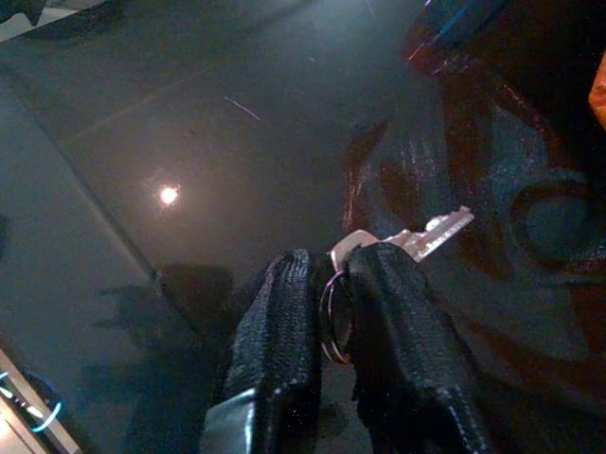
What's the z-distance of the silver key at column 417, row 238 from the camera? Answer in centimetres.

About 13.5 cm.

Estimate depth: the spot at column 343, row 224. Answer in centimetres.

About 13.0 cm.

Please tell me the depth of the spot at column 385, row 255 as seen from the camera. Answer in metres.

About 0.083 m.

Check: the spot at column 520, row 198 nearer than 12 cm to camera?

No.

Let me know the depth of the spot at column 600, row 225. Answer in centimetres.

About 15.8 cm.

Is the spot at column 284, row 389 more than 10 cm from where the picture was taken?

No.

